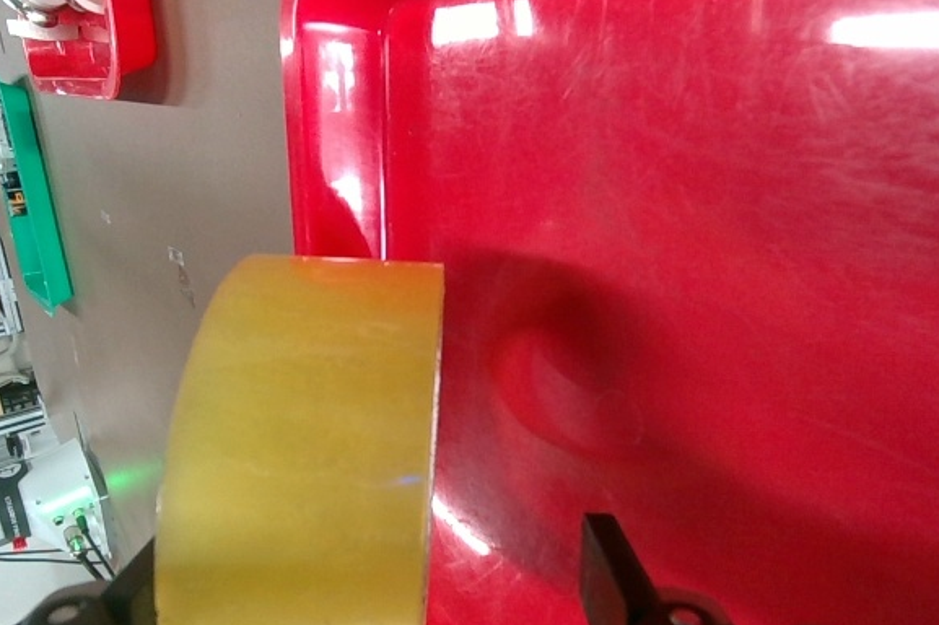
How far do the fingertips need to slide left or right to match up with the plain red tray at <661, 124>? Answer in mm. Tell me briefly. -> 63 millimeters to the right to line up with the plain red tray at <661, 124>.
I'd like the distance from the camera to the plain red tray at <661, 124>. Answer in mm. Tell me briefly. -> About 149 millimeters from the camera.
